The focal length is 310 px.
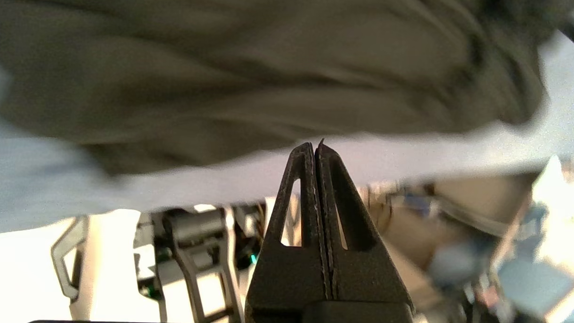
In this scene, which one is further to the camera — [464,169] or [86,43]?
[464,169]

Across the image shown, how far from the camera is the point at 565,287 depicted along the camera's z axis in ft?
4.066

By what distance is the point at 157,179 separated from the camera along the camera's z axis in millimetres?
238

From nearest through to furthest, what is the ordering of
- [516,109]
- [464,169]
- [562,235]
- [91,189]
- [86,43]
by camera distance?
[86,43] < [91,189] < [516,109] < [464,169] < [562,235]

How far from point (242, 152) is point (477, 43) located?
0.277 metres

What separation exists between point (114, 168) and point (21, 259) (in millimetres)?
532

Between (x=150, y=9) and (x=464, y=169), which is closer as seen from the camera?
(x=150, y=9)

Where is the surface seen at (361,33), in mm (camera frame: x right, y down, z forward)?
(59, -103, 246)

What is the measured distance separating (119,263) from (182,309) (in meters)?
0.257

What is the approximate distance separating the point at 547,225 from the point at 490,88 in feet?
3.895

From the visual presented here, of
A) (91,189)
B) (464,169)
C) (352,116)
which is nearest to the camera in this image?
(91,189)

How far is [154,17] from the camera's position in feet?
0.560

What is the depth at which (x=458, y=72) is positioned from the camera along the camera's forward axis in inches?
13.08

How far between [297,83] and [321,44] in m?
0.034

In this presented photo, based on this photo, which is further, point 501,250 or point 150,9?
point 501,250

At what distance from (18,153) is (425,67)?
32.9cm

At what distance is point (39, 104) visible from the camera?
0.534 ft

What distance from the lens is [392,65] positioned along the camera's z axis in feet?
0.919

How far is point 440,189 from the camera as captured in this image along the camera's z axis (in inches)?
56.38

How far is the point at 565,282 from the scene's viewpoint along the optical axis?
1239 mm

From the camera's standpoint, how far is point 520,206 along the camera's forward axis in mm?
1187

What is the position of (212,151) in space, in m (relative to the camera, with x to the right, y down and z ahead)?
(-0.055, -0.007, 0.225)

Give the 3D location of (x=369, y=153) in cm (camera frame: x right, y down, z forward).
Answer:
(9.6, -0.9, 36.0)
